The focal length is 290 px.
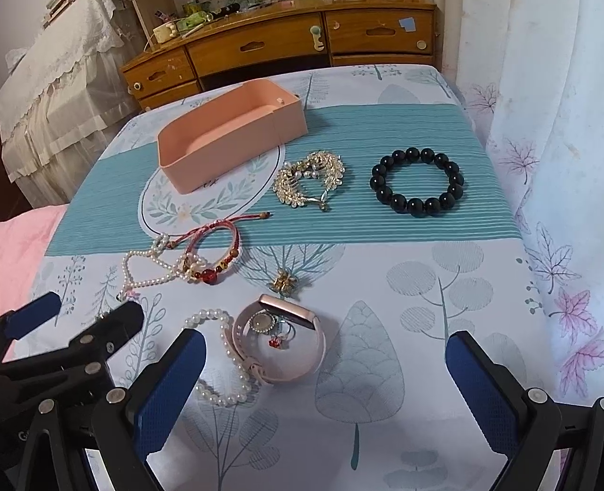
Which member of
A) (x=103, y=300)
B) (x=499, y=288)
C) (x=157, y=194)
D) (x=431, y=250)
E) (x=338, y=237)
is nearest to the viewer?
(x=499, y=288)

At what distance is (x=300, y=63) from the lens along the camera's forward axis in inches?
33.11

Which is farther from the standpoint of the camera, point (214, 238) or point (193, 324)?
point (214, 238)

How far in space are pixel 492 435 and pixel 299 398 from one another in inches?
5.46

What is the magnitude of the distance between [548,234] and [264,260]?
1.202ft

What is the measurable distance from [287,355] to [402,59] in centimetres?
93.6

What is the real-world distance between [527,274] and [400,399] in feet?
0.473

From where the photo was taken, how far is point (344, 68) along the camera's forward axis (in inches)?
17.74

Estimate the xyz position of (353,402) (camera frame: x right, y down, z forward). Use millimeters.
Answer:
(32, 102, 168)

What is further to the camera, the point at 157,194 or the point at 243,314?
the point at 157,194

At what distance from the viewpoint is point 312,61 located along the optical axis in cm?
82.7

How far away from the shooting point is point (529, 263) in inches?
7.42

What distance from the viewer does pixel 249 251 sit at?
10.07 inches

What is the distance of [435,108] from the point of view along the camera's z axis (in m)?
0.333

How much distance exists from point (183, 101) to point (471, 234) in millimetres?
585

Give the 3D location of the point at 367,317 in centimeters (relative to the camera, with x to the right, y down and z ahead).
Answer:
(4.7, 5.2, 19.9)

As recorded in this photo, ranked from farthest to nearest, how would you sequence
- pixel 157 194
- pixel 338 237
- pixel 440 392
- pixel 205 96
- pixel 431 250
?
pixel 205 96 → pixel 157 194 → pixel 338 237 → pixel 431 250 → pixel 440 392

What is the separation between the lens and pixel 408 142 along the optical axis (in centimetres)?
29.8

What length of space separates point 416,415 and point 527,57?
1.595ft

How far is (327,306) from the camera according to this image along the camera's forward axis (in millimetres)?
211

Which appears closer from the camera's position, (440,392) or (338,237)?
(440,392)

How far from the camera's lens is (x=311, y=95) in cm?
40.4

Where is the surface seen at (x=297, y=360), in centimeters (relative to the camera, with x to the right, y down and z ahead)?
(-0.4, 8.0, 19.3)
